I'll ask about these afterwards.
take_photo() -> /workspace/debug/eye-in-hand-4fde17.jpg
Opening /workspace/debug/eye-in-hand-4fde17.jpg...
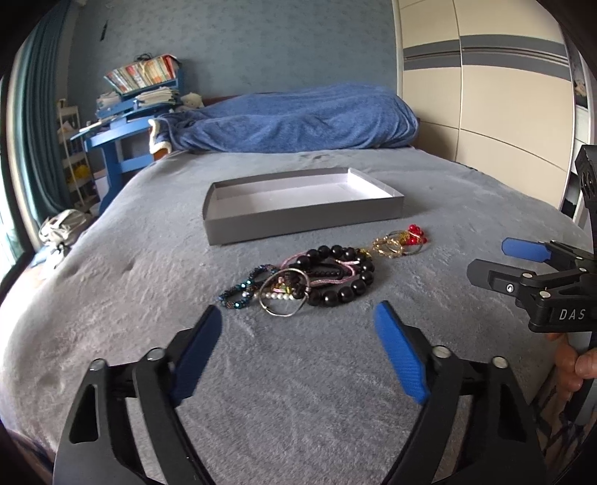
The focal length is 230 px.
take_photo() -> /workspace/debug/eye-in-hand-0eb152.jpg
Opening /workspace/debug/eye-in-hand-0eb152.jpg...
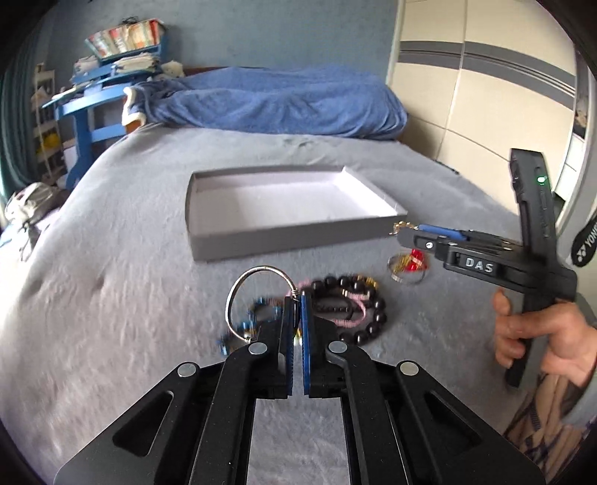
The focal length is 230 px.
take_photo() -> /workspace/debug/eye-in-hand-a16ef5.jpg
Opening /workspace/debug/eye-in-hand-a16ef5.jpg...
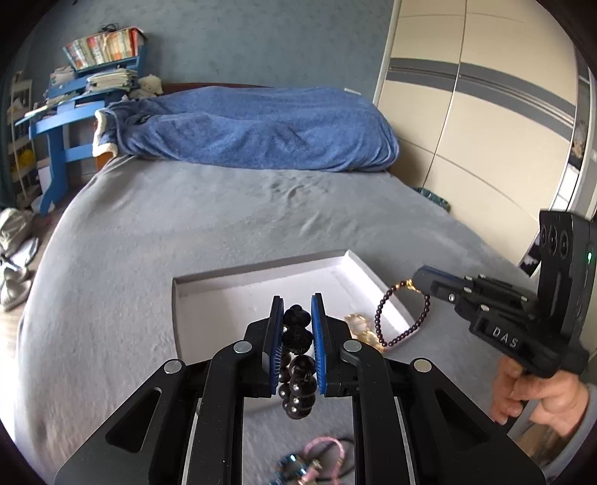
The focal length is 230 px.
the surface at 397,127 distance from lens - 157.9 centimeters.
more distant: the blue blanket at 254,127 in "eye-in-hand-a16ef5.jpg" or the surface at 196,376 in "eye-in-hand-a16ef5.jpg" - The blue blanket at 254,127 in "eye-in-hand-a16ef5.jpg".
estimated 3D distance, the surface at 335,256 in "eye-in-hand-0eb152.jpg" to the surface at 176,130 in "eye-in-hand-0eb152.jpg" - 88.4 centimeters.
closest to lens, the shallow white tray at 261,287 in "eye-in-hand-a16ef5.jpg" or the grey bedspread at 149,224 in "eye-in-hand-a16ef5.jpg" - The shallow white tray.
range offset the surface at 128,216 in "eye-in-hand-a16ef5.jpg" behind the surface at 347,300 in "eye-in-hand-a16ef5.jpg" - 7.0 centimeters.
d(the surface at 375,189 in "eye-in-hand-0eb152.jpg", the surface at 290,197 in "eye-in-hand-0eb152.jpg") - 14.7 centimeters.
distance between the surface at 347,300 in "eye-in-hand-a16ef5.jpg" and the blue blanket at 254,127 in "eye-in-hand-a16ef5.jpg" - 79.2 centimeters.
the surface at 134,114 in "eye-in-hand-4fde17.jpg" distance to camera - 100.6 centimeters.
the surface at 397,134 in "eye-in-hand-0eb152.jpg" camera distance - 101.7 centimeters.
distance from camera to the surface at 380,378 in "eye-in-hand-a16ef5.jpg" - 6.1 centimeters.
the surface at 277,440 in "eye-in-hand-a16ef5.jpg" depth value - 16.8 centimeters.
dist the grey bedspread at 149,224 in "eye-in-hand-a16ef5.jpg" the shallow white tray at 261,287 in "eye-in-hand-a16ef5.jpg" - 29.3 centimeters.
